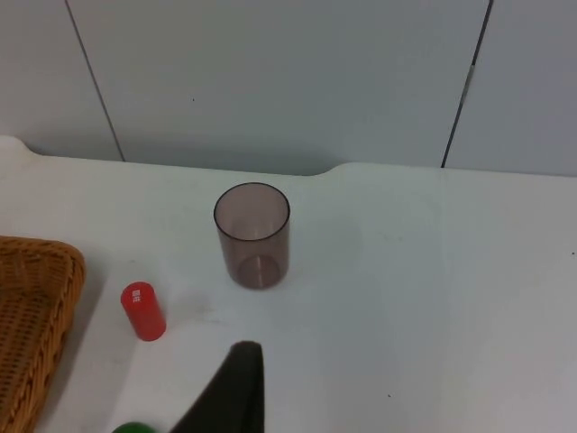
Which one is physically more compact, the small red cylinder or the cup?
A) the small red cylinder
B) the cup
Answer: A)
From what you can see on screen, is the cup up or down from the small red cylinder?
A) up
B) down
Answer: A)
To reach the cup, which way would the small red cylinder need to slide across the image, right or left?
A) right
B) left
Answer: A)
